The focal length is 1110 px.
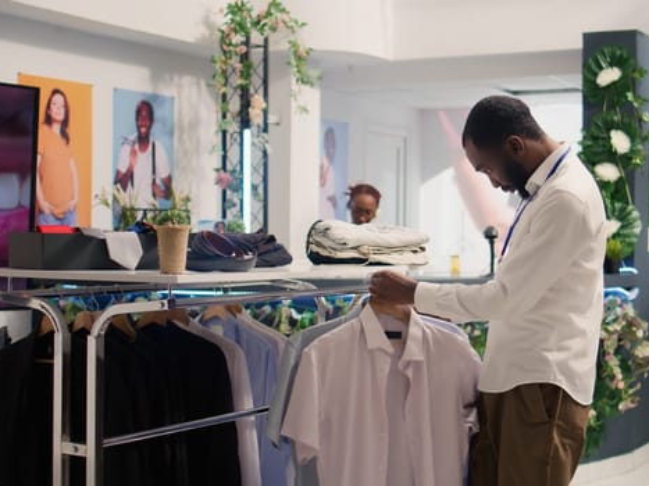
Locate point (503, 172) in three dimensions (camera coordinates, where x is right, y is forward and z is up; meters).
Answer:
(0.50, 3.10, 0.20)

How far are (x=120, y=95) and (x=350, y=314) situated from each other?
4709 millimetres

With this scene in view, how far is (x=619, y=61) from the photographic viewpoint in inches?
281

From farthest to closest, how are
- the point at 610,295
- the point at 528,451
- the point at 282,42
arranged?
the point at 282,42, the point at 610,295, the point at 528,451

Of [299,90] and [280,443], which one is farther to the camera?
[299,90]

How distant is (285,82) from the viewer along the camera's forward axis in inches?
334

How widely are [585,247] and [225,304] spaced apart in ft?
4.35

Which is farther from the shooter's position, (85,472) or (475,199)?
(475,199)

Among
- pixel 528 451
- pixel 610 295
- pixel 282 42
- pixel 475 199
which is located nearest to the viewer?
pixel 528 451

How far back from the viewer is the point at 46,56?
23.6 ft

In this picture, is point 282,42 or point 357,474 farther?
point 282,42

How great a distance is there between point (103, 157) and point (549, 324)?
16.8 ft

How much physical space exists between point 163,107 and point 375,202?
1828mm

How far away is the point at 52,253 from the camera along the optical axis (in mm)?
3204

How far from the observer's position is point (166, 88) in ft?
26.7

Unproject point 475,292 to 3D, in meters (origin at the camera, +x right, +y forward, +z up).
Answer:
(0.41, 3.01, -0.13)

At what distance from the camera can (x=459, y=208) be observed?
1203 centimetres

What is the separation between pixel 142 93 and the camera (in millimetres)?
7932

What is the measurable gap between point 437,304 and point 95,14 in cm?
446

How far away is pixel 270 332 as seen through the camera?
12.8 ft

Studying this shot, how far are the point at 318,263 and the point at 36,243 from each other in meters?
0.89

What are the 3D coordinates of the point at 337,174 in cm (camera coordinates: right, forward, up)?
(12, 1047, 65)

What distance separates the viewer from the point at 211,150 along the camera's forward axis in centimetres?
819
